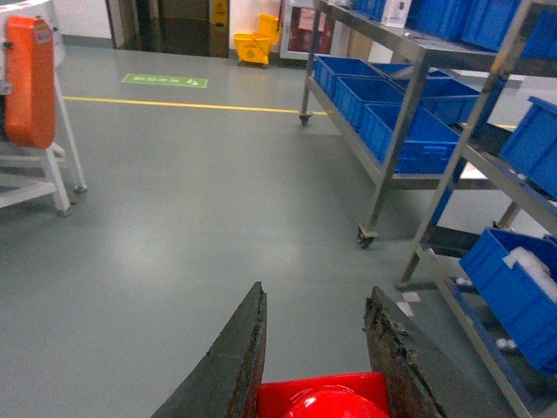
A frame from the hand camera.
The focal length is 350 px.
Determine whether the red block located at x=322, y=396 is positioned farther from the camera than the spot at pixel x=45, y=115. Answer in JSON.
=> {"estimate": false}
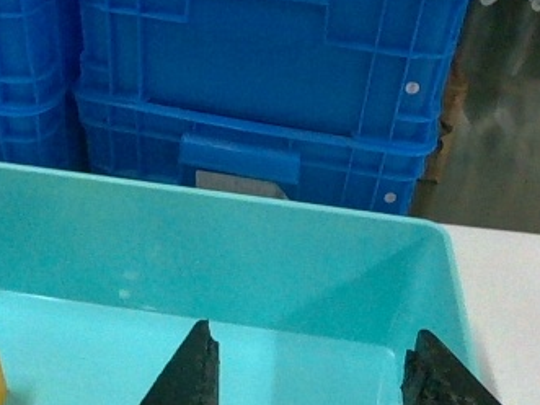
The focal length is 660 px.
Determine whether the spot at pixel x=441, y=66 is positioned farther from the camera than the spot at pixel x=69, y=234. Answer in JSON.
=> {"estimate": true}
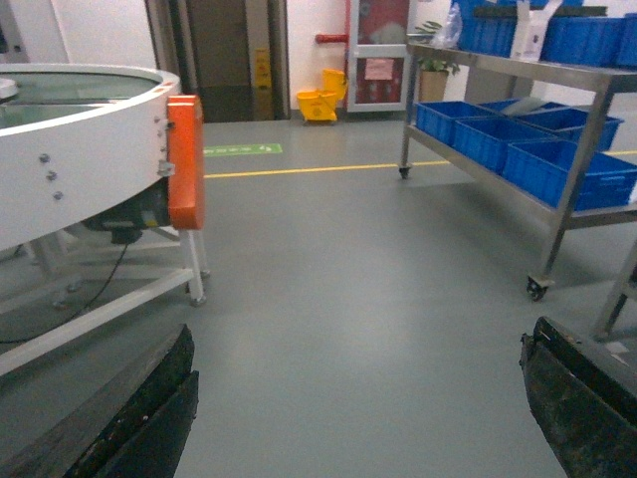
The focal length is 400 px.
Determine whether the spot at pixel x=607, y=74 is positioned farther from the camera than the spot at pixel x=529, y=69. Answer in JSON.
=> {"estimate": false}
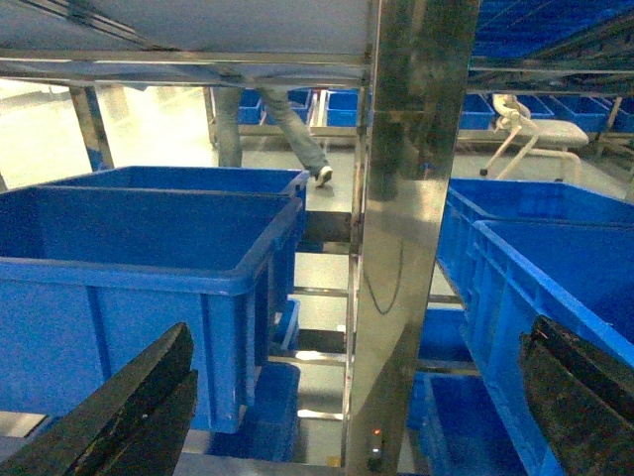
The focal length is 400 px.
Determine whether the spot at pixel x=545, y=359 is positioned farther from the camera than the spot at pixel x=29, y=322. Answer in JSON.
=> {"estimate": false}
